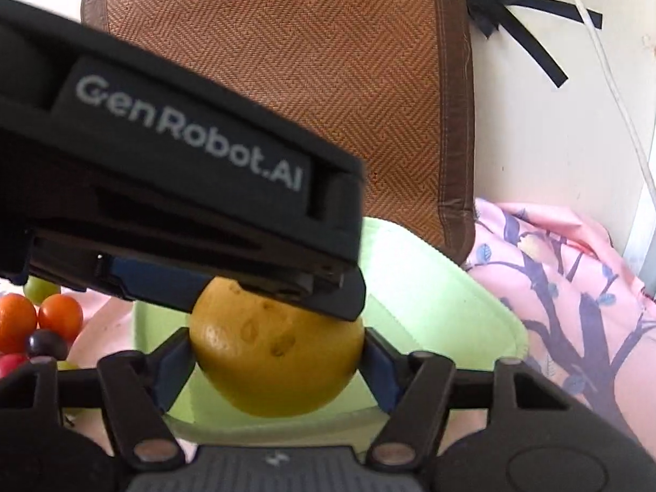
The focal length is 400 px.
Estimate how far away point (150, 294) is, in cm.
14.9
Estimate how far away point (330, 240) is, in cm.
6.3
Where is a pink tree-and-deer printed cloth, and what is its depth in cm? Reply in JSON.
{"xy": [602, 340], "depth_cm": 20.4}
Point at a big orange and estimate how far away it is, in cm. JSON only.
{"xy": [278, 360], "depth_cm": 10.9}
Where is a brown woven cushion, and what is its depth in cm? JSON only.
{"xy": [332, 16], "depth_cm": 31.5}
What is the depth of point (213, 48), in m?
0.349
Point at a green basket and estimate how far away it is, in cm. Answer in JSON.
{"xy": [425, 303], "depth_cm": 23.0}
